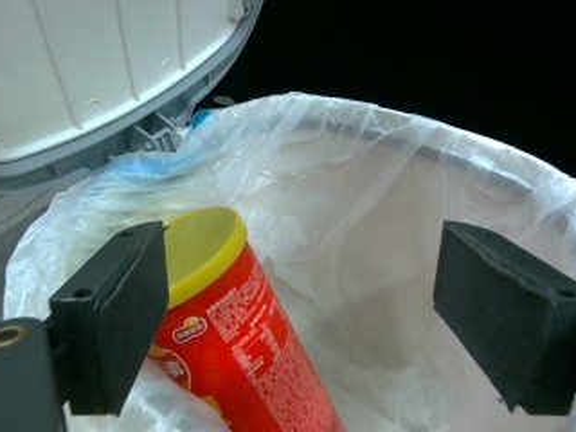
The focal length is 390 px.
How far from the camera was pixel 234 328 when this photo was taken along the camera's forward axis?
0.515 ft

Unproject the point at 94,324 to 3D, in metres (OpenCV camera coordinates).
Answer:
(-0.033, 0.019, 0.065)

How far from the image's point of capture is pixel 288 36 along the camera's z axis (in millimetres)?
576

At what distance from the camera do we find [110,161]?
0.191 metres

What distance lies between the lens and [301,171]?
0.262 metres

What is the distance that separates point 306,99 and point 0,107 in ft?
0.521

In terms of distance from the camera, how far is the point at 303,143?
0.251m

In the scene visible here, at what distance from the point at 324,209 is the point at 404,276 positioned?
0.238 feet

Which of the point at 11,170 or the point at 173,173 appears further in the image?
the point at 173,173

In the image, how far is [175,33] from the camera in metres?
0.189

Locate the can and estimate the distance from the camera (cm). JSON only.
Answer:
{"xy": [249, 332], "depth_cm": 16.1}

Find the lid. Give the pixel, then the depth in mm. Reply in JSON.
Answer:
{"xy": [24, 72], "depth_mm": 137}

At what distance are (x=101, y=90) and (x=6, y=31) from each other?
0.147 ft

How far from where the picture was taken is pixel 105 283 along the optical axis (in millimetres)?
70

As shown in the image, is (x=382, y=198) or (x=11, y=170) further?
(x=382, y=198)

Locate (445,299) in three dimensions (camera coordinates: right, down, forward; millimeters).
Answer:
(39, 21, 99)

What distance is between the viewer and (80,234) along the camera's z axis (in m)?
0.163

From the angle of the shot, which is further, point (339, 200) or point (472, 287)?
point (339, 200)

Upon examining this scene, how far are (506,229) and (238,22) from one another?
0.604ft
